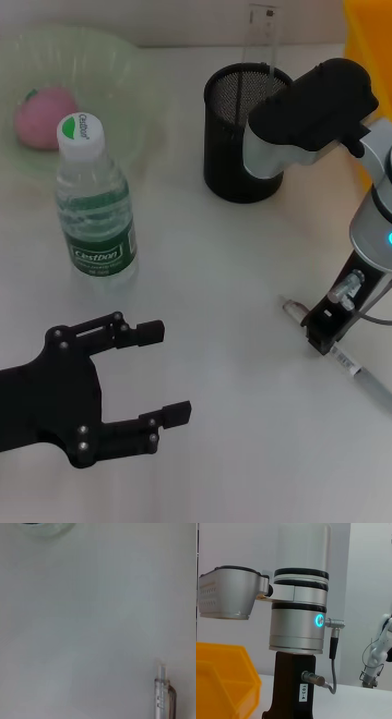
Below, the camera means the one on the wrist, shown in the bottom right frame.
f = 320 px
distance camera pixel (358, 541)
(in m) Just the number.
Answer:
2.381
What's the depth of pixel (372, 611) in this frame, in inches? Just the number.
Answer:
94.3
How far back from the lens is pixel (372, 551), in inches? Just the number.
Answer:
93.4
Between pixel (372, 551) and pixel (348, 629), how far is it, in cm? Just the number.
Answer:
59.3
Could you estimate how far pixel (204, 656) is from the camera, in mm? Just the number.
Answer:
532
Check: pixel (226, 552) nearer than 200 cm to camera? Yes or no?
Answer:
yes
